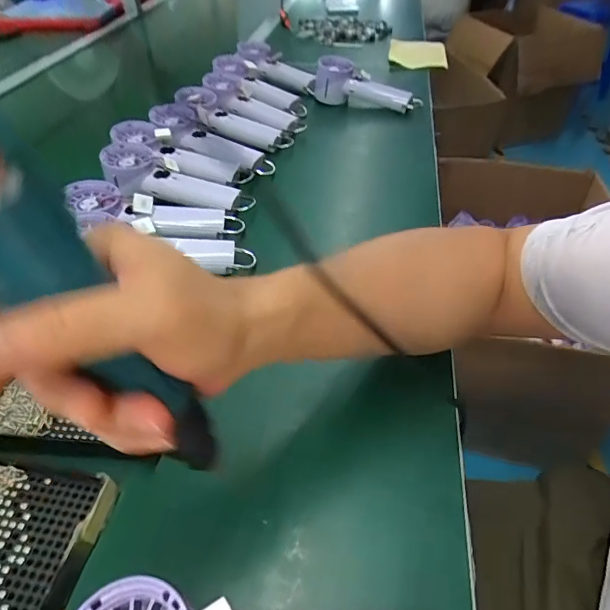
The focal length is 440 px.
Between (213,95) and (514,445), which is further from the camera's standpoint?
(514,445)

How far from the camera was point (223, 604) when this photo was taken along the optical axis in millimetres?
216

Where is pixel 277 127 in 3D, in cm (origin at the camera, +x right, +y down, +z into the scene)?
(-4.4, -27.8, 69.1)

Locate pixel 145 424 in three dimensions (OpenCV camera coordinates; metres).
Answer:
(-0.066, 0.050, 0.183)

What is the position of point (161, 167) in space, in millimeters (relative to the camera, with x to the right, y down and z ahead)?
(-181, -174, 556)

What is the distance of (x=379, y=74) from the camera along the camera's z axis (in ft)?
3.295

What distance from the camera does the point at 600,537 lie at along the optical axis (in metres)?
0.376

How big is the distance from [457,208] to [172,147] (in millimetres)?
1150

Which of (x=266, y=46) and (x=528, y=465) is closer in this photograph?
(x=266, y=46)

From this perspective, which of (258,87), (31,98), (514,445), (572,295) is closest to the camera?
(572,295)

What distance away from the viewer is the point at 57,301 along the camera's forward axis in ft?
0.509

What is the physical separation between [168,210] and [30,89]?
5.013 feet

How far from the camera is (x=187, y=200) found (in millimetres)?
563

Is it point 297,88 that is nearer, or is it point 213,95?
point 213,95

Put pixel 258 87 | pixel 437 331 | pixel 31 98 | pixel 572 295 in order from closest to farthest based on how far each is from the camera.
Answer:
pixel 572 295 < pixel 437 331 < pixel 258 87 < pixel 31 98

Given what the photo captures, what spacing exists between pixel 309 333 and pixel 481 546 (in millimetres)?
379

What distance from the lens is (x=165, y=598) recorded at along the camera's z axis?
0.726ft

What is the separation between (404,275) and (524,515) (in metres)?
0.349

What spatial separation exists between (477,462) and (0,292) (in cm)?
118.0

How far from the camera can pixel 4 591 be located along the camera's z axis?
0.849 feet

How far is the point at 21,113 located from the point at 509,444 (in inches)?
76.20

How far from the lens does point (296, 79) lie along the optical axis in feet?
2.733

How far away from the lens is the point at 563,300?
284mm
